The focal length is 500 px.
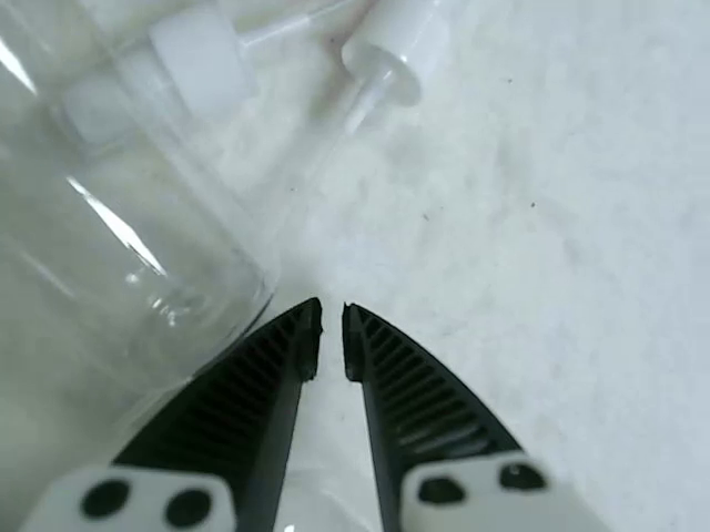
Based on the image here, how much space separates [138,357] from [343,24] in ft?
0.402

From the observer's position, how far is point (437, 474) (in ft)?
0.264

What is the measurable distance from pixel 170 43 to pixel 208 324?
79 mm

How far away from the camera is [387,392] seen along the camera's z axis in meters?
0.101

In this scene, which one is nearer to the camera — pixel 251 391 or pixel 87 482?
pixel 87 482

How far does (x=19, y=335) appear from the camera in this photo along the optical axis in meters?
0.133

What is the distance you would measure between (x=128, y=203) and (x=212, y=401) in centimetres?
7.4

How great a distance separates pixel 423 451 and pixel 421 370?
0.075ft

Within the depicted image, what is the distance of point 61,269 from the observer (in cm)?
13.7

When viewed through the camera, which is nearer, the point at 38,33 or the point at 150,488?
the point at 150,488

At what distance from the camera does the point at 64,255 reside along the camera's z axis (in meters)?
0.137

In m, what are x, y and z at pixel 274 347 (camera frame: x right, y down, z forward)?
(-0.021, 0.019, 0.115)

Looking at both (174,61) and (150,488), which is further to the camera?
(174,61)

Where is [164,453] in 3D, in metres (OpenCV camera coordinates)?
(-0.034, 0.032, 0.085)

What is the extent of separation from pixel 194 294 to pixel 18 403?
0.173 feet

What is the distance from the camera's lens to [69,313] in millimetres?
138

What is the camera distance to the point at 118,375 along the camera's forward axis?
5.69 inches

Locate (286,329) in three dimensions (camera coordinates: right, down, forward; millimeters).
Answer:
(-20, 16, 124)

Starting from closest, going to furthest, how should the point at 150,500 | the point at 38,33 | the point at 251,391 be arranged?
1. the point at 150,500
2. the point at 251,391
3. the point at 38,33

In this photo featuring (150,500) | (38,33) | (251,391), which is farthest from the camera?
(38,33)

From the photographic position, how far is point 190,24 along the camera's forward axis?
135mm

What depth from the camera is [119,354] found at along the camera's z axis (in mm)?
144

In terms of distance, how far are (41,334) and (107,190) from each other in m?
0.043
